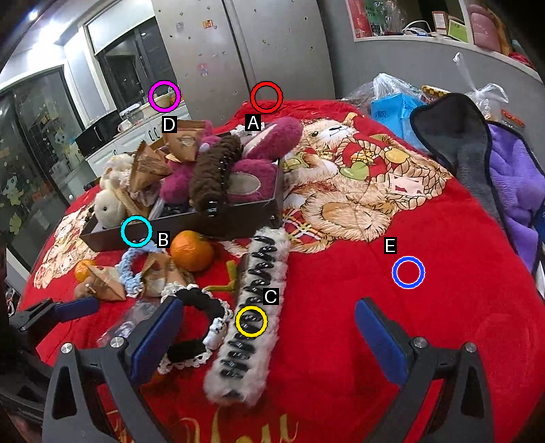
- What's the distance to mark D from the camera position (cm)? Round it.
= 136
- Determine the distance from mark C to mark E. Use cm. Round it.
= 12
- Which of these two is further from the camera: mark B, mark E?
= mark B
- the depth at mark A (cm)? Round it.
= 103
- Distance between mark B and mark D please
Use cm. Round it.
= 183
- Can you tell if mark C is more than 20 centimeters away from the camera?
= no
